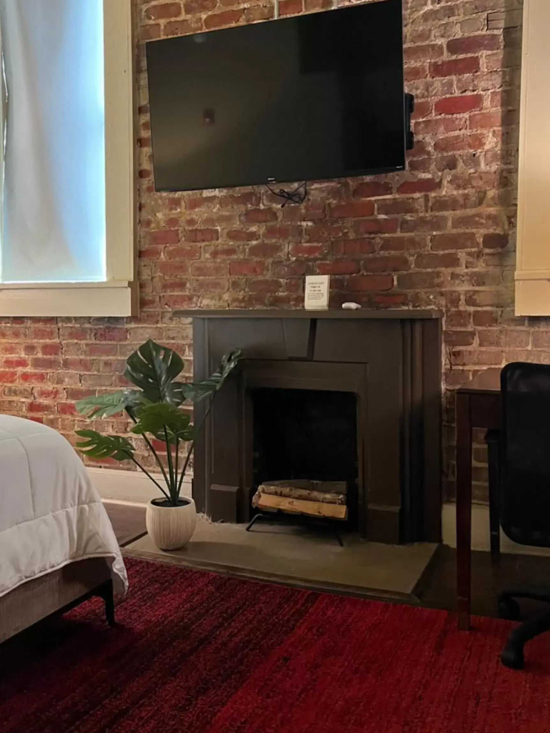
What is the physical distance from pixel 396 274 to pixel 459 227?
32cm

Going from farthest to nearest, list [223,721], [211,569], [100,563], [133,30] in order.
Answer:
[133,30]
[211,569]
[100,563]
[223,721]

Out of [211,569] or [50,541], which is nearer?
[50,541]

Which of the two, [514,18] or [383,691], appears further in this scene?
[514,18]

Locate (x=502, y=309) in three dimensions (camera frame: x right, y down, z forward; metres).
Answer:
(0.91, -0.23, 3.00)

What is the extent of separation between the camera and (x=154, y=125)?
3.32 metres

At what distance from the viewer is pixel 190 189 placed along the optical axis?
10.8ft

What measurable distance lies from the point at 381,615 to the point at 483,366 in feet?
3.67

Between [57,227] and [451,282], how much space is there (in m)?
2.05

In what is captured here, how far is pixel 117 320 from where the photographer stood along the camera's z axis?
372 centimetres

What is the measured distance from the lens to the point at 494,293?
3008mm

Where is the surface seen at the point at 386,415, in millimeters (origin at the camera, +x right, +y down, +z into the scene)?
(453, 196, 3055)

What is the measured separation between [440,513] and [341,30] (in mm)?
1990

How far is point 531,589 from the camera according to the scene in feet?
7.89

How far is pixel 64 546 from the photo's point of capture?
212 centimetres

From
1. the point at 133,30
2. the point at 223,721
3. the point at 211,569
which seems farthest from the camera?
the point at 133,30

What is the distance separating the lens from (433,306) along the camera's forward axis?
310 cm

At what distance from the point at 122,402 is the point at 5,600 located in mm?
1136

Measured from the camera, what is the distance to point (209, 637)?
7.48 ft

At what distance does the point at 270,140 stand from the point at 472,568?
1.89 meters

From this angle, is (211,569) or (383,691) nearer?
(383,691)

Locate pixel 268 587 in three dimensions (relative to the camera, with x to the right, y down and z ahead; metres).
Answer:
(-0.03, 0.77, 2.67)

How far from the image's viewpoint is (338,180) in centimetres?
323
